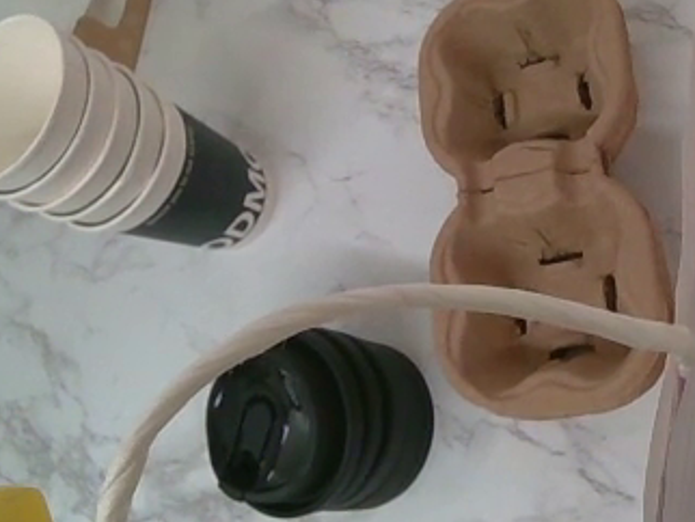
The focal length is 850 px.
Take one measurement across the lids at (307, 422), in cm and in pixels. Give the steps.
True span ≈ 11.3 cm
Opposite edges: (206, 433), (433, 409)
Span in pixels = √((433 − 206)² + (433 − 409)²) = 228 px
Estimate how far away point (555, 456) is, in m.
0.418
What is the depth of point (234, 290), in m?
0.532
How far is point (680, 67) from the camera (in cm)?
44.6
